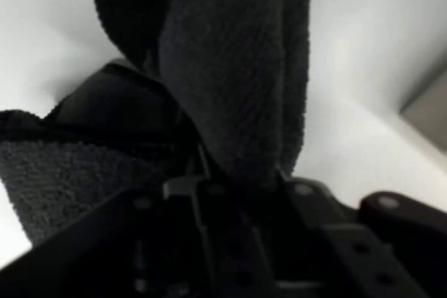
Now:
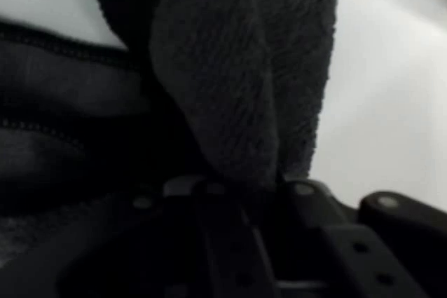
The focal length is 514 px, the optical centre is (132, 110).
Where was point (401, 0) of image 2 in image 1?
[360, 97]
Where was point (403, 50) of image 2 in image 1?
[353, 132]
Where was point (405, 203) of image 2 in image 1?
on the gripper
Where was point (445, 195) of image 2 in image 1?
hidden
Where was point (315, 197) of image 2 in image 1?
on the gripper
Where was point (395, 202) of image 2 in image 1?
on the gripper
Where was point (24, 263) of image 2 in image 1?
on the gripper
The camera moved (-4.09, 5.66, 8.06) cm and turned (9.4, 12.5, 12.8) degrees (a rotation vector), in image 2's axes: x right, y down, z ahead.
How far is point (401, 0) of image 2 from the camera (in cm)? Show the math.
In image 1: (360, 97)
Lens distortion: small
Corrected for the turn = (360, 97) rotated by (-9.4, -12.5, -12.8) degrees = (238, 144)
Parallax in x = 238 - 401 = -163 px
Pixels from centre = 238 - 132 = 106 px
Depth = (focal length * move right - pixels from centre * move ahead) / parallax = (514 * (-4.09) - 106 * 8.06) / (-163) = (-2102.26 - 854.36) / (-163) = -2956.62 / (-163) = 18.1 cm
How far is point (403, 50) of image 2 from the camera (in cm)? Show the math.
In image 1: (353, 132)
Lens distortion: small
Corrected for the turn = (353, 132) rotated by (-9.4, -12.5, -12.8) degrees = (241, 178)
Parallax in x = 241 - 403 = -162 px
Pixels from centre = 241 - 132 = 109 px
Depth = (focal length * move right - pixels from centre * move ahead) / parallax = (514 * (-4.09) - 109 * 8.06) / (-162) = (-2102.26 - 878.54) / (-162) = -2980.8 / (-162) = 18.4 cm
